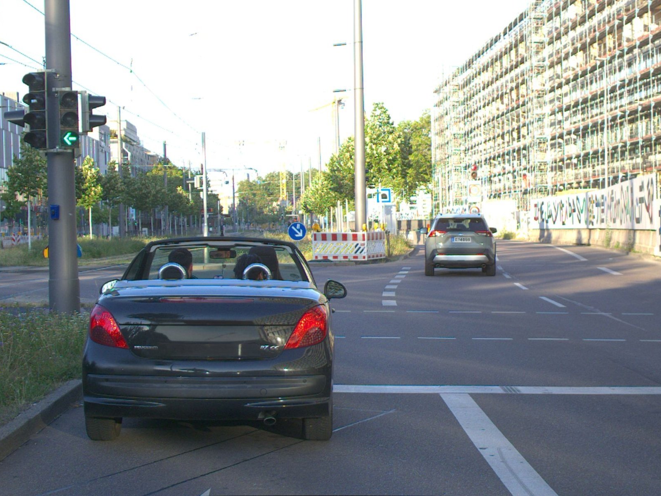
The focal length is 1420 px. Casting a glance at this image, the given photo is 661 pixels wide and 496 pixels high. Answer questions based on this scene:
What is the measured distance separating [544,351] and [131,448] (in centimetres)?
781

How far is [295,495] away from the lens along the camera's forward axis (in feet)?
25.3

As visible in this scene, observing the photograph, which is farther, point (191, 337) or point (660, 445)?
point (660, 445)

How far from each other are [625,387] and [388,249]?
36.4m

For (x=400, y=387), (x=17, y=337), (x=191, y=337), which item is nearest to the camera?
(x=191, y=337)

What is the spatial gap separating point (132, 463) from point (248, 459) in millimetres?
743

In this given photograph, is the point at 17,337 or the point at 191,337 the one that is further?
the point at 17,337

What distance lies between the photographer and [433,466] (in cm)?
880

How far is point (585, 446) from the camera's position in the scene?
31.4 feet

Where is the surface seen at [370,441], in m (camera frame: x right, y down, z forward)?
(0.27, 1.31, 9.72)

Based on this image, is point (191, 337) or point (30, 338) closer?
point (191, 337)

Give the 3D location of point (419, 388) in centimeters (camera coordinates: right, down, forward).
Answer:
(79, 125, 1270)

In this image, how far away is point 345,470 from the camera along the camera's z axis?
28.0ft

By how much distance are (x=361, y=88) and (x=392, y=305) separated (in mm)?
24974

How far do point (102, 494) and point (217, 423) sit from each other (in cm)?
137

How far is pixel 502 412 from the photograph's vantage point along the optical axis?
11149 millimetres

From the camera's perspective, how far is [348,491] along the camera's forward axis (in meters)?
7.94

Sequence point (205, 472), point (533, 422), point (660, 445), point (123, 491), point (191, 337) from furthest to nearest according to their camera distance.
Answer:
point (533, 422) > point (660, 445) > point (191, 337) > point (205, 472) > point (123, 491)

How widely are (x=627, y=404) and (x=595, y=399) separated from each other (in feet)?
1.29

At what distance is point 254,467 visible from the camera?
28.4 ft

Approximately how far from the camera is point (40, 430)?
31.7ft

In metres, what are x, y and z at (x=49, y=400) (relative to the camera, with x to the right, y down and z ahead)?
(-2.14, 1.15, 10.76)

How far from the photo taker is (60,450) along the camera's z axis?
919 centimetres
